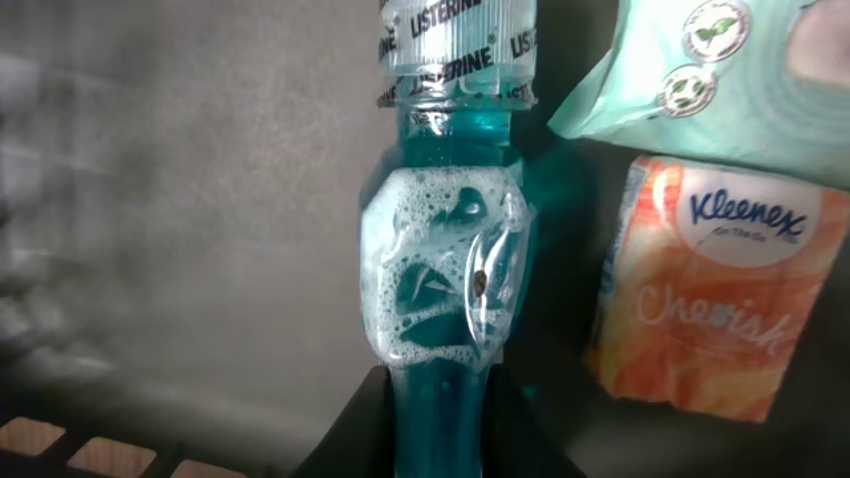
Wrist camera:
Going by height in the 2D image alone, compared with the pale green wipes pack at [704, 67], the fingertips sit lower.
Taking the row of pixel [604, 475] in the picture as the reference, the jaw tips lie above it.
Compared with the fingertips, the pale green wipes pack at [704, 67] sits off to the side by 7.3 cm to the right.
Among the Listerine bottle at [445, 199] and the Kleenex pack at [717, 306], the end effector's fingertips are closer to the Listerine bottle.
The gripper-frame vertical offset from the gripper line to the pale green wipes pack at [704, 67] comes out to 6.4 cm up.
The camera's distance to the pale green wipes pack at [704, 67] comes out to 11.2 cm.
